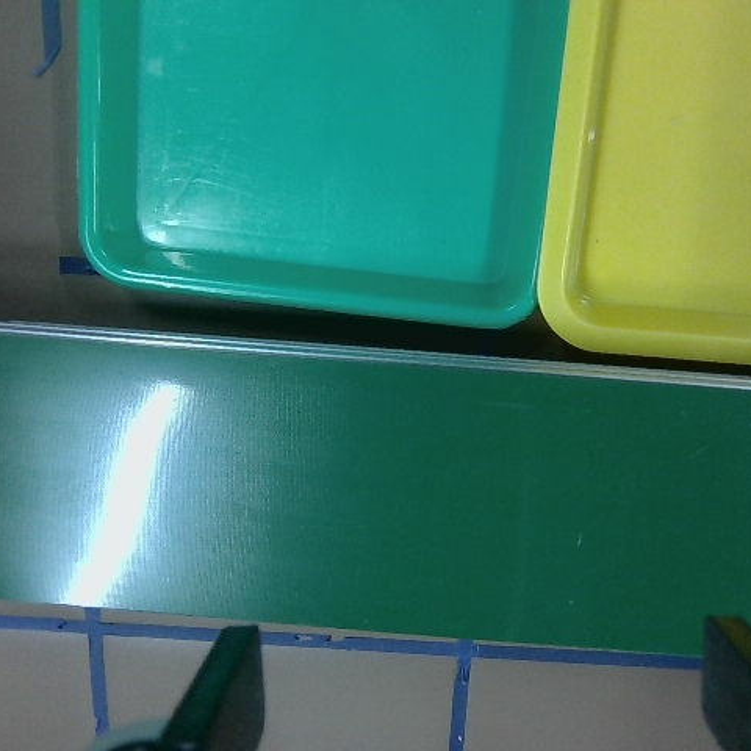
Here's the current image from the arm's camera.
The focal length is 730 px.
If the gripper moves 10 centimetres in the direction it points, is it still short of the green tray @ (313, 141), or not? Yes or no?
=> yes
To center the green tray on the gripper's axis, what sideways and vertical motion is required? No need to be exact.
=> left by 7 centimetres; up by 16 centimetres
